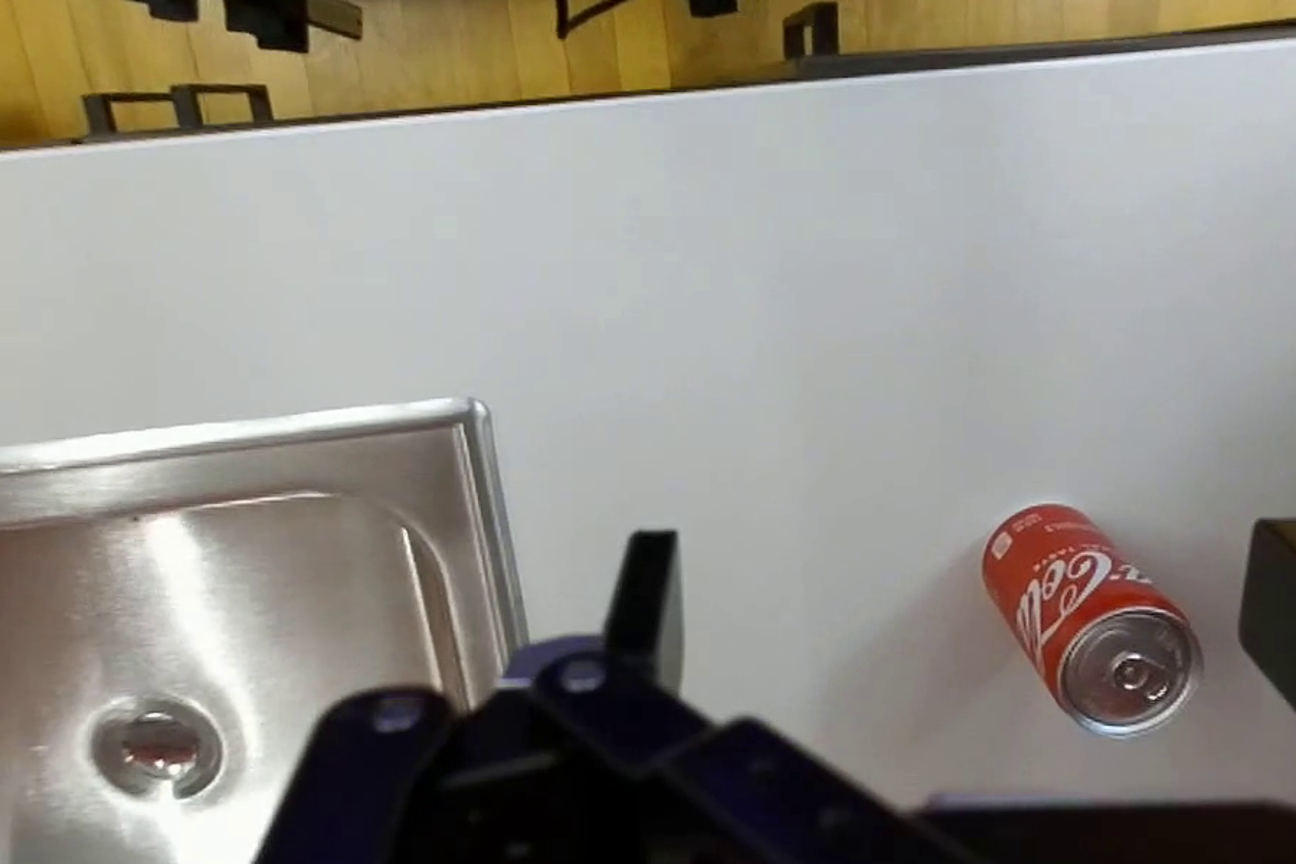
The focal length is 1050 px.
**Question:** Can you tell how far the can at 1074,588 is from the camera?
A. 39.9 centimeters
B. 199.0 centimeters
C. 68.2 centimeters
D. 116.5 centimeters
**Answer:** A

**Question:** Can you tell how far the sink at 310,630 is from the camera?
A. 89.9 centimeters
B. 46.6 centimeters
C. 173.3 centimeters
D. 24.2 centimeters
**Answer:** B

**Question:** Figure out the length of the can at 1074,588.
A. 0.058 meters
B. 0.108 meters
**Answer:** B

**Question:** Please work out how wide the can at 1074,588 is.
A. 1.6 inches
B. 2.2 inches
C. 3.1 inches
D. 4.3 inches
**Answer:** B

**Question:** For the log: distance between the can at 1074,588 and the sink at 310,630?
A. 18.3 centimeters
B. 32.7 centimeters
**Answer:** B

